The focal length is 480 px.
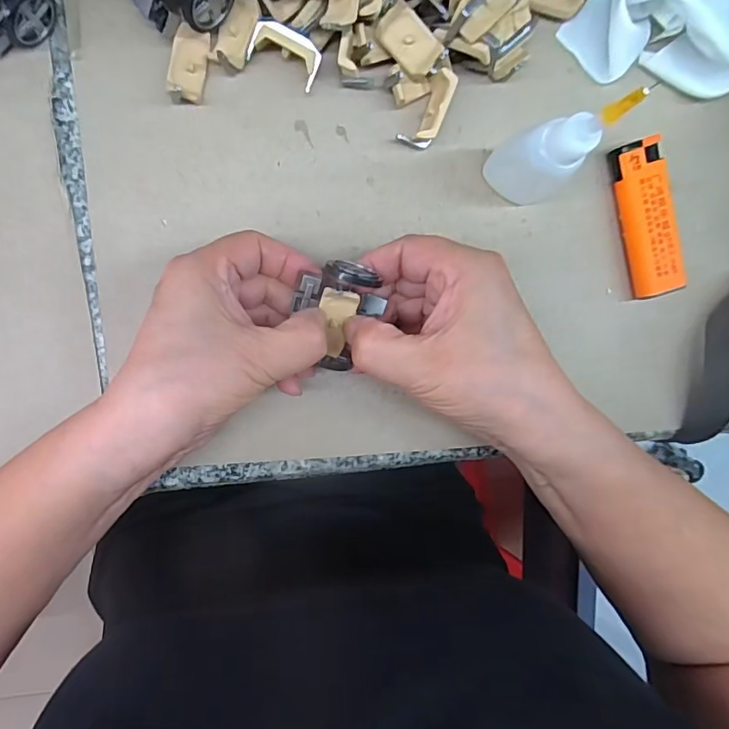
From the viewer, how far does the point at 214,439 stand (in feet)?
0.845

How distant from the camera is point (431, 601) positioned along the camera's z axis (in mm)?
224

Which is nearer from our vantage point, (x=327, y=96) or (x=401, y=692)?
(x=401, y=692)

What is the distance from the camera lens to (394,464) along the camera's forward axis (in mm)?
284

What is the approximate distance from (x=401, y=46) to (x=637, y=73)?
0.129 meters

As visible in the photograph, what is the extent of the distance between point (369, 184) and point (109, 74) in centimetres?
14.4

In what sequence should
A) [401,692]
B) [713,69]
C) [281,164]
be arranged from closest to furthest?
[401,692] → [281,164] → [713,69]

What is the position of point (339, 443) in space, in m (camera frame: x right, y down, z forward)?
(-0.016, 0.046, 0.275)

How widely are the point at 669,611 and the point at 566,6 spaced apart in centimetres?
30.4

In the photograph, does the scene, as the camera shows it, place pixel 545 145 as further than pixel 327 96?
No

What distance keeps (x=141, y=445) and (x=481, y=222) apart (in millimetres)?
210

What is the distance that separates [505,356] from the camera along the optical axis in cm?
21.2

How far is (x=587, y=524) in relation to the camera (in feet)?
0.835

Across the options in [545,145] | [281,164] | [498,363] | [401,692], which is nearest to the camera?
[401,692]

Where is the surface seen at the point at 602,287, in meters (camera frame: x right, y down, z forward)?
(0.129, -0.041, 0.301)

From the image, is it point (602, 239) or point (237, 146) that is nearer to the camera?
point (237, 146)

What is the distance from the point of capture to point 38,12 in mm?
218

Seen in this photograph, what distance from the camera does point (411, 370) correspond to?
0.699 feet

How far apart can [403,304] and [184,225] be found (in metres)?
0.123

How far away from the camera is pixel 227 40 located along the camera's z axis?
24.4cm

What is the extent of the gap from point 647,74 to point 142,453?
31.7 cm

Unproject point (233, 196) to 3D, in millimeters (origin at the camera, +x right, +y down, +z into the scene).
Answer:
(-71, -88, 253)

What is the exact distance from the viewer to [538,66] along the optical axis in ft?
0.933
